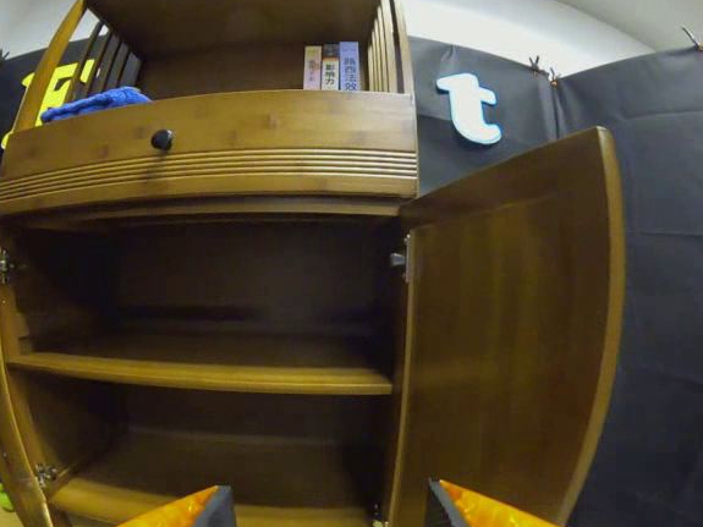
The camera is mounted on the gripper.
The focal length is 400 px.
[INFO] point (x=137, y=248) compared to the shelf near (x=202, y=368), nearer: shelf near (x=202, y=368)
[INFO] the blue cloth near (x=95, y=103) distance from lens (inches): 17
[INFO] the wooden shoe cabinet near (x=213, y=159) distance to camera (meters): 0.41
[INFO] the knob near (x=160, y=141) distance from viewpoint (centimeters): 39
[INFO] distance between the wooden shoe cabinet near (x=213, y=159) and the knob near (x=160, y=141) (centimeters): 7
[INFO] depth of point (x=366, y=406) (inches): 32
